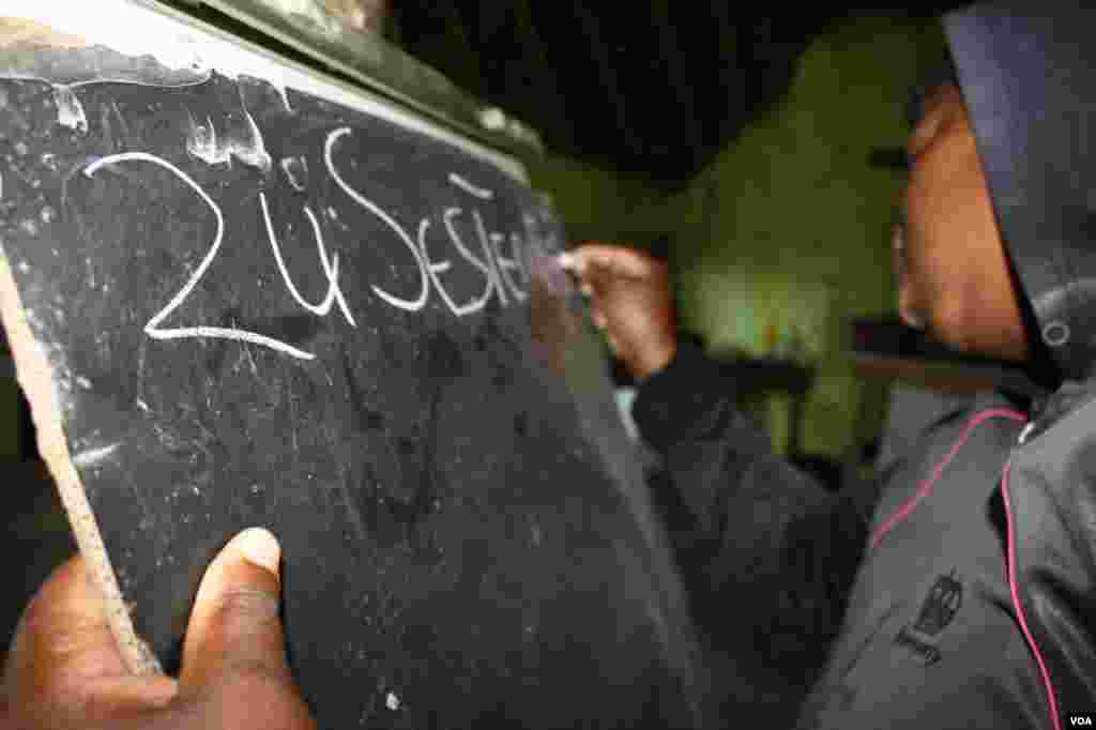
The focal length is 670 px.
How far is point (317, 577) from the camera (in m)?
0.308
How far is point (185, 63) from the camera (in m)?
0.301
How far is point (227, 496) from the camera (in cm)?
28.5
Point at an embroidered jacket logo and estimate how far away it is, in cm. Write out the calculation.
Position in the image: (932, 619)
Endpoints: (914, 654), (955, 572)
Size in the image = √((955 - 914)² + (654 - 572)²) = 92 px
Real size ≈ 6.0 cm
Depth = focal length × real size / size in the image = 670 × 6.0 / 92 = 43.7 cm
